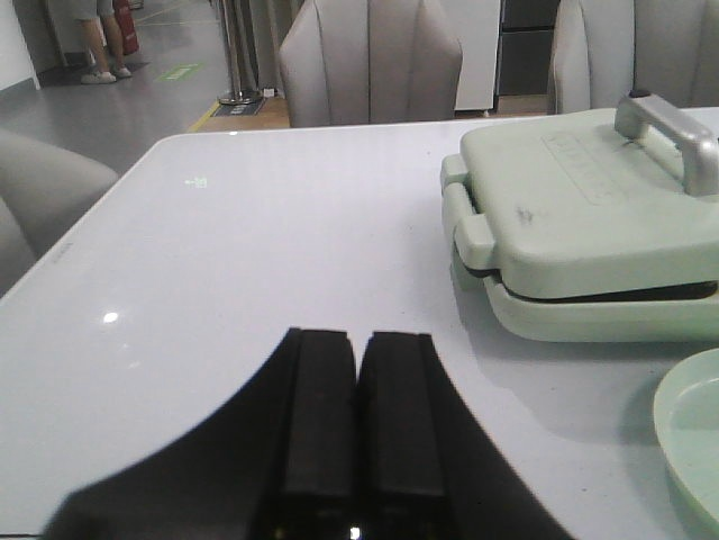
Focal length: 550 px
Tell which is farther away: the point at (269,434) or the point at (74,331).
The point at (74,331).

Could you estimate how far the point at (325,302) is from the camera?
48.4 centimeters.

The point at (562,83) is how far from the camera?
120.2 centimeters.

Find the distance between the point at (18,444) and the camera.
36.0 centimeters.

Tell me the distance from the viewpoint to the point at (64,389).
40.2 centimeters.

What's the range from the camera to the point at (75,404)?
38.9 centimeters.

Q: distance between the point at (562,83) and the point at (75,404)?
113.1 centimeters.

